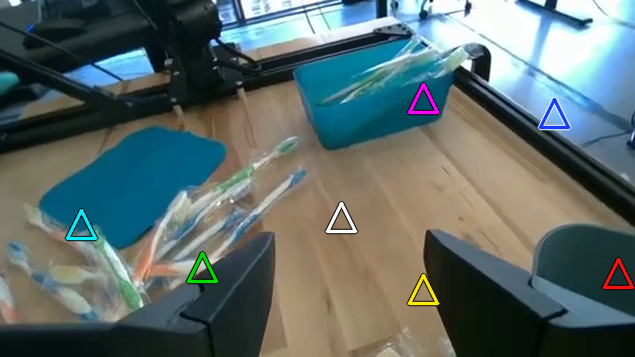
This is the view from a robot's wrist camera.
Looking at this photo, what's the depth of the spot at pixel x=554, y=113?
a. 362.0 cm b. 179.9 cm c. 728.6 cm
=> b
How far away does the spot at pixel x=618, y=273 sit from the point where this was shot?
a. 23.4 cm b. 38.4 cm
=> a
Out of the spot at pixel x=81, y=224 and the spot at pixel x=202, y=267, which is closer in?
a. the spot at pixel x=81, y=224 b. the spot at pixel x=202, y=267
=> b
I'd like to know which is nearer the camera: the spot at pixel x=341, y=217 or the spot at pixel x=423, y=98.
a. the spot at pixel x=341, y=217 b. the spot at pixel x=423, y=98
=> a
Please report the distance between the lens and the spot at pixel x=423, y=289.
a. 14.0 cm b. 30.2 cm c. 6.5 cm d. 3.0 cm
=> b
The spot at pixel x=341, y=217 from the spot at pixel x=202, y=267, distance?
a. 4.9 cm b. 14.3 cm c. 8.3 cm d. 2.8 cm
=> b
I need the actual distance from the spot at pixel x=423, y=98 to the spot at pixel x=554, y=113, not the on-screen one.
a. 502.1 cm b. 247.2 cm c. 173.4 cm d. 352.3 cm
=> c
